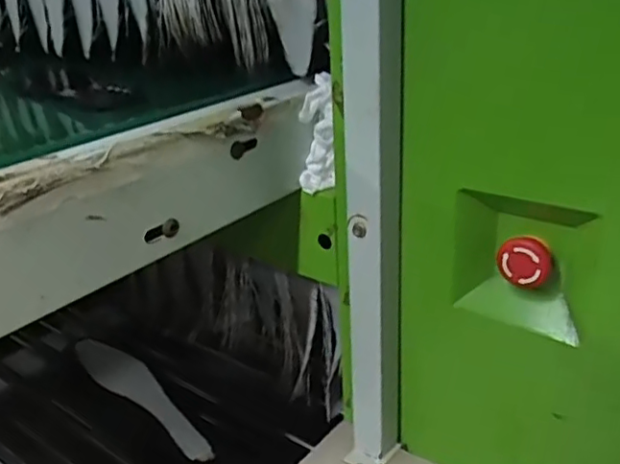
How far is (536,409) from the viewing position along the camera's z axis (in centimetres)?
47.8

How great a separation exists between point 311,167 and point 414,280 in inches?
5.10

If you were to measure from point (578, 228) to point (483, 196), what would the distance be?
67 millimetres

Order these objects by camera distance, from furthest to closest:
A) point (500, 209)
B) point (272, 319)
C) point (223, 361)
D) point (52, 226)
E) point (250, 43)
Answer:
1. point (223, 361)
2. point (272, 319)
3. point (250, 43)
4. point (500, 209)
5. point (52, 226)

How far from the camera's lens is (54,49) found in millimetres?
742

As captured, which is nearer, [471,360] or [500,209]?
[500,209]

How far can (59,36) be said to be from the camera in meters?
0.727

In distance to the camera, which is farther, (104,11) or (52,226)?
(104,11)

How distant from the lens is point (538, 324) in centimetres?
45.4

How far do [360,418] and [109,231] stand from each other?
0.300m

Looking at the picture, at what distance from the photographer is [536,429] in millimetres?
485

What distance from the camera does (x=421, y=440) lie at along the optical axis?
557 millimetres

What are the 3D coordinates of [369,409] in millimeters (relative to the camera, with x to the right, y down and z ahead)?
(54, 159, 555)

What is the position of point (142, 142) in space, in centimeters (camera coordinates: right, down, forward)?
(-10.8, -5.8, 40.1)

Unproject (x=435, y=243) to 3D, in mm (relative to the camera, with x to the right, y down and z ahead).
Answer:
(96, 9, 475)

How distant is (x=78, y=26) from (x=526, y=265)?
0.554 metres

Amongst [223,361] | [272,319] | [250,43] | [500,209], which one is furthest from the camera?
[223,361]

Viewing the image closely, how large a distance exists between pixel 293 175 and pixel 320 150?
0.036 m

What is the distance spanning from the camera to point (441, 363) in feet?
1.697

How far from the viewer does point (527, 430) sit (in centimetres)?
49.1

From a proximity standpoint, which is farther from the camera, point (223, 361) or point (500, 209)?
point (223, 361)

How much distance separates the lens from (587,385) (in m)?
0.444

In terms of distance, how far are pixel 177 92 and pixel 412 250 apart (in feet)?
0.998
